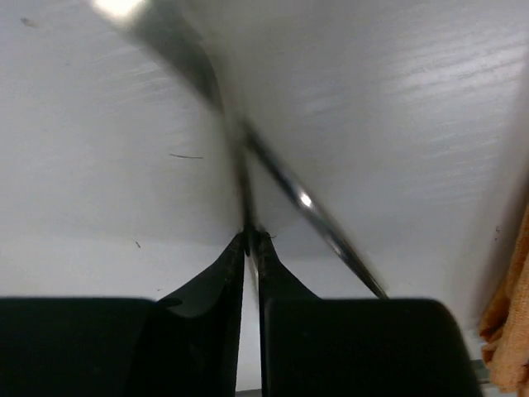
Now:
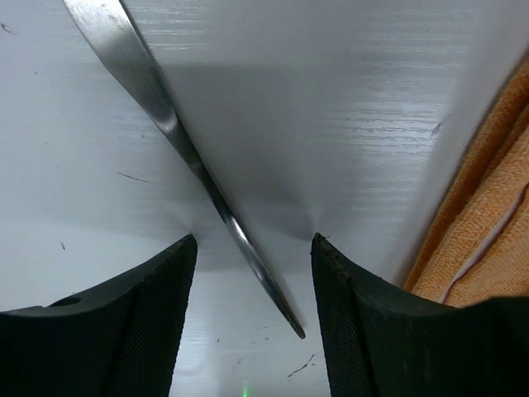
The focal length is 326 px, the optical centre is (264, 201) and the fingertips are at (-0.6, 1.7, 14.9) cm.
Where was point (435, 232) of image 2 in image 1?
out of view
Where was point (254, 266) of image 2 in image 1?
[329, 240]
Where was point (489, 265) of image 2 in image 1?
out of view
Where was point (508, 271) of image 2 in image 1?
out of view
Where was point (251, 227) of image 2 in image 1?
[322, 198]
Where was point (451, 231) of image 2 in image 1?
out of view
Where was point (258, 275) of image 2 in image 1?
[335, 249]
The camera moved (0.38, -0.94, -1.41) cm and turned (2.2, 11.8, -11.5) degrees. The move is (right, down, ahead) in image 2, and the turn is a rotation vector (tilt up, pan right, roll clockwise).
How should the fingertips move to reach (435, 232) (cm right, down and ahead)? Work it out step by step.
Match in image 1: out of view, so can't triangulate
Depth by eye ≈ 14.3 cm
Right of the camera = (x − centre x) × depth / focal length = (435 − 264) × 14.3 / 326 = 7.5 cm
Down from the camera = (y − centre y) × depth / focal length = (232 − 201) × 14.3 / 326 = 1.4 cm
From the fingertips = (right, down, depth) − fingertips = (7.5, 1.4, 14.3) − (-0.6, 1.7, 14.9) = (8.1, -0.3, -0.6) cm
Would the fingertips close on that exact spot? no
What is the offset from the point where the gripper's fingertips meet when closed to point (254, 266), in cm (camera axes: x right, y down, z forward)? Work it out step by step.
Match in image 1: (329, 240)
Lens distortion: small
With the camera's turn undone = (329, 240) rotated by (-2.2, -11.8, 11.5) degrees = (251, 257)
Parallax in y = 257 − 266 = -9 px, too small to triangulate
Depth by eye ≈ 16.1 cm
Right of the camera = (x − centre x) × depth / focal length = (254 − 264) × 16.1 / 326 = -0.5 cm
Down from the camera = (y − centre y) × depth / focal length = (266 − 201) × 16.1 / 326 = 3.2 cm
From the fingertips = (right, down, depth) − fingertips = (-0.5, 3.2, 16.1) − (-0.6, 1.7, 14.9) = (0.1, 1.5, 1.2) cm
Would the fingertips close on that exact spot? no
